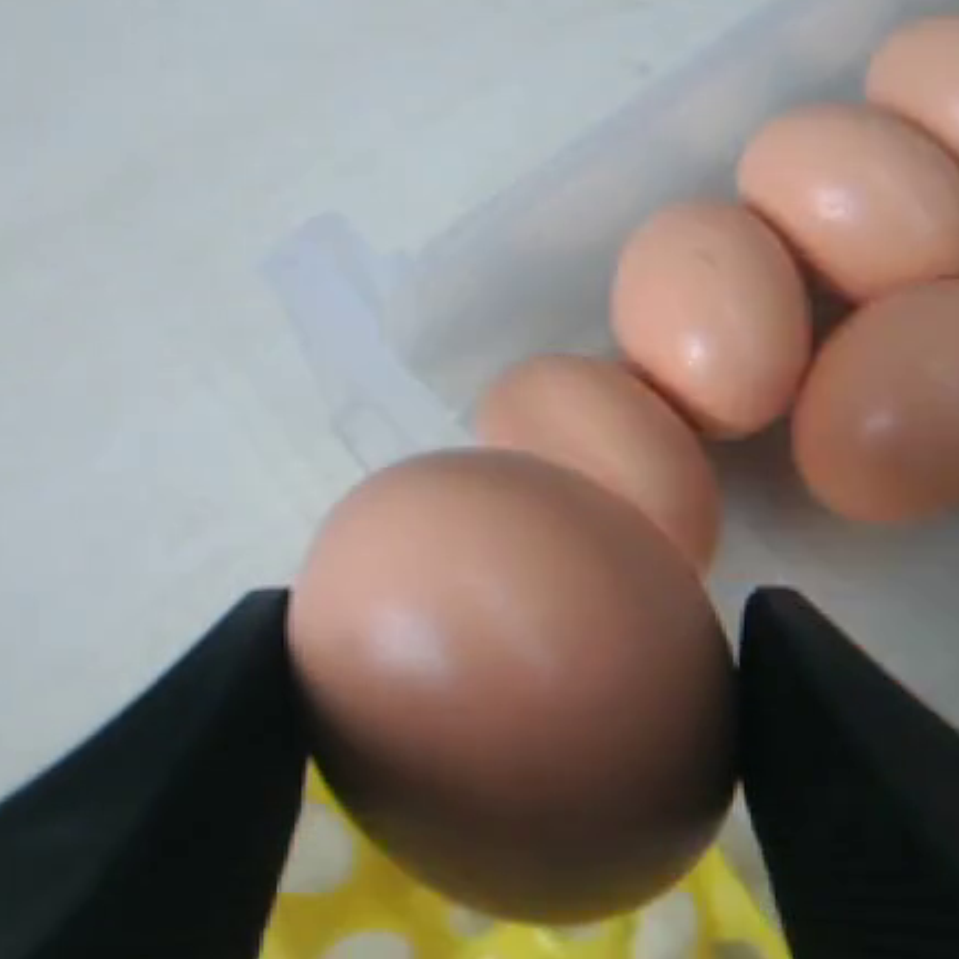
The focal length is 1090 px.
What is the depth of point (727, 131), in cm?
26.6
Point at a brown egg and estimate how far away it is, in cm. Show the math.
Location: (514, 663)
Edge pixels: (464, 449), (571, 920)
Size in pixels = sqrt((571 - 464)**2 + (920 - 449)**2) = 483 px
Actual size ~ 4.7 cm
Depth = focal length * actual size / size in pixels = 1090 * 4.7 / 483 = 10.6 cm
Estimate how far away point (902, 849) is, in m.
0.074
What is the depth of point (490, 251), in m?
0.247
